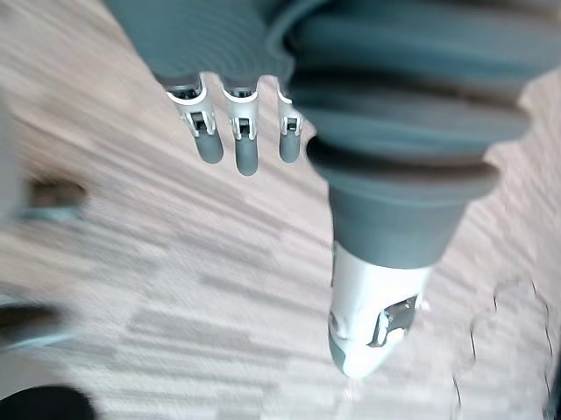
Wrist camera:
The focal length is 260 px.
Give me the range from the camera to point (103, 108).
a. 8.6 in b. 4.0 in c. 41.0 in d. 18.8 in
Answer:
d.
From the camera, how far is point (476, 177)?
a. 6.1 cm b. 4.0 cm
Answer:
a.
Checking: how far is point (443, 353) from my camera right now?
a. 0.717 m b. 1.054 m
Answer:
b.
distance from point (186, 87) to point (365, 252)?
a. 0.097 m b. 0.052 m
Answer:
a.
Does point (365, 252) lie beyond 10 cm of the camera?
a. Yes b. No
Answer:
b.
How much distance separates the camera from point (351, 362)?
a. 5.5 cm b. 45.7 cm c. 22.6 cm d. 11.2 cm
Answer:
d.
